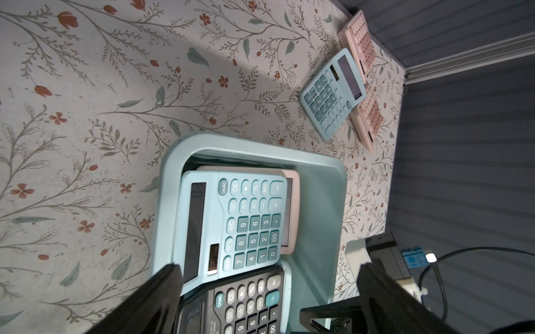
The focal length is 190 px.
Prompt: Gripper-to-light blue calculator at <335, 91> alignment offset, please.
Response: 15 centimeters right, then 4 centimeters up.

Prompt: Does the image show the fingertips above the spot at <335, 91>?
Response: No.

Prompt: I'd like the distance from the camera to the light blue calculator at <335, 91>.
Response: 40 centimeters.

